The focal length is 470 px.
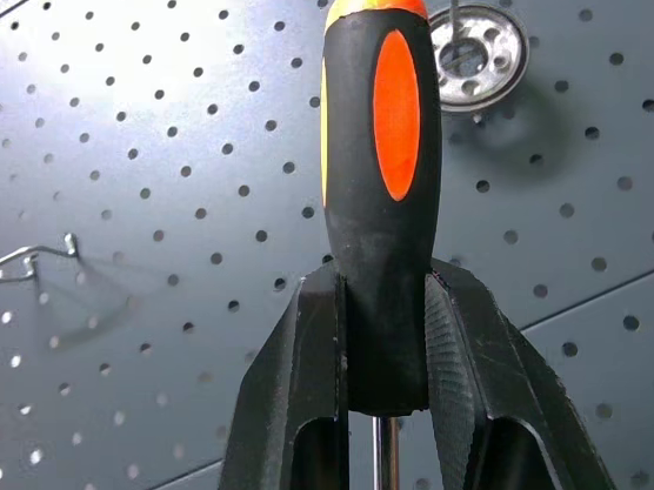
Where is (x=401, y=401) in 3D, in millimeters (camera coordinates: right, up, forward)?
(14, -30, 88)

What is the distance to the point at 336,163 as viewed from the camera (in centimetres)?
8.9

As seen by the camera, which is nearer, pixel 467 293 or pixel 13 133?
pixel 467 293

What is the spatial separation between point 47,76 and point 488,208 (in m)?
0.261

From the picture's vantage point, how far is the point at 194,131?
0.791 ft

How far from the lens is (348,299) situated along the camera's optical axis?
0.290 ft

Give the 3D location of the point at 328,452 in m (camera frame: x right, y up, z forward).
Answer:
(0.000, -0.028, 0.062)

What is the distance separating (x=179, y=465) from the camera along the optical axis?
0.215 meters

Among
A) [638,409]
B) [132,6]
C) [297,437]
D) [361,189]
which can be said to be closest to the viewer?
[297,437]

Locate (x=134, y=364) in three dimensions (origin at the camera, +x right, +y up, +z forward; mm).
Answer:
(-94, -59, 229)

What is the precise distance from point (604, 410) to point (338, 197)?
5.96 inches

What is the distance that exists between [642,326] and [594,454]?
14.6cm

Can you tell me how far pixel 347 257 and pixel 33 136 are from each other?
0.851 ft

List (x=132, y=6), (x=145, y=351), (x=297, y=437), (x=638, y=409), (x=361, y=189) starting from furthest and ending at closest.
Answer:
(x=132, y=6)
(x=145, y=351)
(x=638, y=409)
(x=361, y=189)
(x=297, y=437)

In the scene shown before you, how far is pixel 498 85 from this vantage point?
18.0 cm

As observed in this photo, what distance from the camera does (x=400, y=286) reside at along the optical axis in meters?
0.087

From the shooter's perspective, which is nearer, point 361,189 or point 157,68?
point 361,189

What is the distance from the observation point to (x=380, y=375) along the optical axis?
0.087m

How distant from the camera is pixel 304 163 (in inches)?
8.76

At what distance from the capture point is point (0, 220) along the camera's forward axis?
0.266m

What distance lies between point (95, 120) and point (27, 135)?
1.86 inches

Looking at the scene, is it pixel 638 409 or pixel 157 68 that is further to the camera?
pixel 157 68

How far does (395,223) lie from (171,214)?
0.583 feet
